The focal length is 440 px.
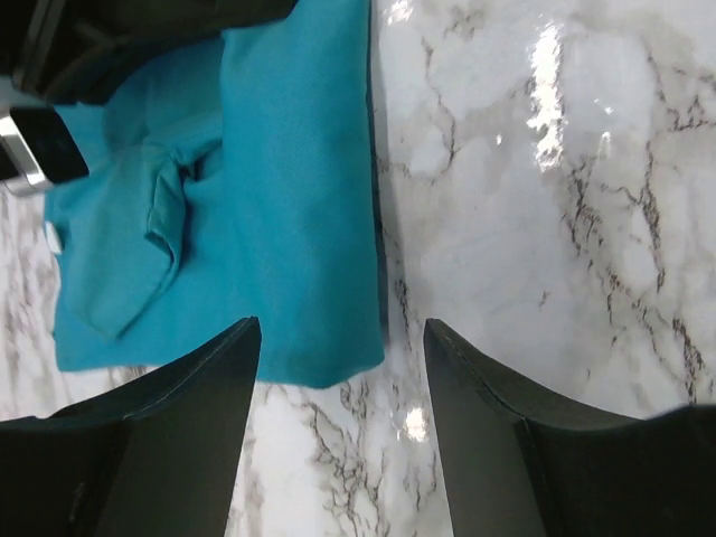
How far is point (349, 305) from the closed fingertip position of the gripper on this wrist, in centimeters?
2.5

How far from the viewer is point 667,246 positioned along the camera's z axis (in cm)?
14.0

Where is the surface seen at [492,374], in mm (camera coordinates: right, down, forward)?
(29, 22, 96)

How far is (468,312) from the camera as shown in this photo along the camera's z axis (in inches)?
6.99

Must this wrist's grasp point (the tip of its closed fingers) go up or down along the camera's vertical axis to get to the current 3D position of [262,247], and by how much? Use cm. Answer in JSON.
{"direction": "up", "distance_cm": 3.0}

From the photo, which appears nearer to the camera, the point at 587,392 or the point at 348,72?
the point at 587,392

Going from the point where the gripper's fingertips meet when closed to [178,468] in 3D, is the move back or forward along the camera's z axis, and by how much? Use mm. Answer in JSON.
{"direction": "back", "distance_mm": 65}

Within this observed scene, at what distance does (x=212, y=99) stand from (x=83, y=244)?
0.474 ft

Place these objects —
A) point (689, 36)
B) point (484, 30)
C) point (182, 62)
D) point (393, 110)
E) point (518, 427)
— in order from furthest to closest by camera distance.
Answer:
1. point (182, 62)
2. point (393, 110)
3. point (484, 30)
4. point (689, 36)
5. point (518, 427)

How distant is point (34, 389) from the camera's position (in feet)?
1.381

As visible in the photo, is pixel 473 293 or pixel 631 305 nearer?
pixel 631 305

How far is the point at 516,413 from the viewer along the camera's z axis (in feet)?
0.242

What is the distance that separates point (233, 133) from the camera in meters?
0.191

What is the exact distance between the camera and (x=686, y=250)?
0.137m

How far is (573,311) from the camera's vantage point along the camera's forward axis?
0.156m

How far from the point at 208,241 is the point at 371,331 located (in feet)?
0.406

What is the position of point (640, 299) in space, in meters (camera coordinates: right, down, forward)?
(0.093, 0.008, 0.145)

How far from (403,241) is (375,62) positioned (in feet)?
0.267

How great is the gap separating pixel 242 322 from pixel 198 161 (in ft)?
0.475

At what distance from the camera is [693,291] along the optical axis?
13.7 cm

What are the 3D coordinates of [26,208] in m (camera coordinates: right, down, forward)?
(-0.318, -0.062, 0.411)

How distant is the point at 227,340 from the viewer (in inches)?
4.77

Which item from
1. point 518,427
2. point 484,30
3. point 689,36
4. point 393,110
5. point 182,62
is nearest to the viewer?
point 518,427

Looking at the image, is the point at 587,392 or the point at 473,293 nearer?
the point at 587,392

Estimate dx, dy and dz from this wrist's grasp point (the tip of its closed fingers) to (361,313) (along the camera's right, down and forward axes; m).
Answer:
(0.007, -0.003, 0.026)

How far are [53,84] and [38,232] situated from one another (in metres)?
0.267

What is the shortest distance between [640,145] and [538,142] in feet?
0.106
